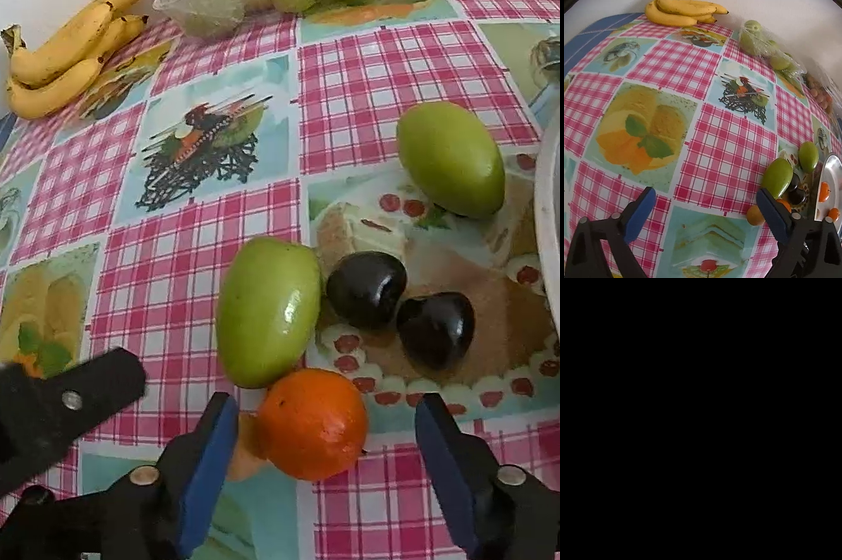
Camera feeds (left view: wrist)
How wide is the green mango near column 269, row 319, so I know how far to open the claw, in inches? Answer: 1.4 in or so.
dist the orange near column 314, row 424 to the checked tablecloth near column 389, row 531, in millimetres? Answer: My estimate is 52 mm.
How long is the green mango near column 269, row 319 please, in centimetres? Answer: It's 5.3 cm long.
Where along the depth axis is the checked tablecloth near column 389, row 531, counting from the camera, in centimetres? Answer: That's 11.7 cm.
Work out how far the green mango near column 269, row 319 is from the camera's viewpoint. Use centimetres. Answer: Roughly 12.6 cm.
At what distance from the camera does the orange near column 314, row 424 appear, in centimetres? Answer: 11.1 cm or so.
